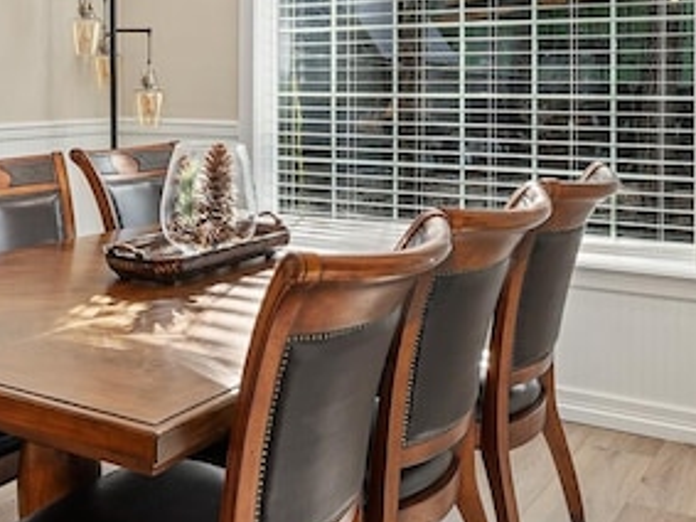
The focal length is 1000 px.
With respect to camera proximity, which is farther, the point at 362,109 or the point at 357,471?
the point at 362,109

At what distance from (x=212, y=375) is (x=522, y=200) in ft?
3.37

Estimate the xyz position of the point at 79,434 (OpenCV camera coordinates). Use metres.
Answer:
(-0.37, 0.24, 1.39)

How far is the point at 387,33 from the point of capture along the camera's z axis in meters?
4.19

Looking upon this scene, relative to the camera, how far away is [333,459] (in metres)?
1.58

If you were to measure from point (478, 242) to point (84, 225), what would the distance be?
3029mm

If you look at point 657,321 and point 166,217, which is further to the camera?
point 657,321

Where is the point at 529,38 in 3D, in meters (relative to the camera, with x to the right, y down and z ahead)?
(0.69, -0.85, 3.91)

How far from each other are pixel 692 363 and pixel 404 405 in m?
2.14

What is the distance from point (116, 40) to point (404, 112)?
4.76 ft

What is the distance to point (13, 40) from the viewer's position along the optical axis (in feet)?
13.4

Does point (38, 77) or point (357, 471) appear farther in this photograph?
point (38, 77)

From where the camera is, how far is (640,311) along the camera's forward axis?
377cm

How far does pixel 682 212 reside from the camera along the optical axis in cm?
375

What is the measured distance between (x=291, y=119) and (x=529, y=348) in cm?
221

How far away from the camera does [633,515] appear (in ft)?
10.1

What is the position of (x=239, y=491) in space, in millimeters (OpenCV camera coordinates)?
(-152, 315, 1412)

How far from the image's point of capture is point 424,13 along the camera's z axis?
4106mm

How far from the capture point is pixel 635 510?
312 centimetres

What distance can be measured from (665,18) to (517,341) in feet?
5.70

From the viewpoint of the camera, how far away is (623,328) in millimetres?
3806

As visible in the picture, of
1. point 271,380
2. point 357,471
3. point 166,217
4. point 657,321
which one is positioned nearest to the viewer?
point 271,380

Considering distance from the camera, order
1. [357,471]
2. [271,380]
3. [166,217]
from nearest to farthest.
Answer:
[271,380]
[357,471]
[166,217]
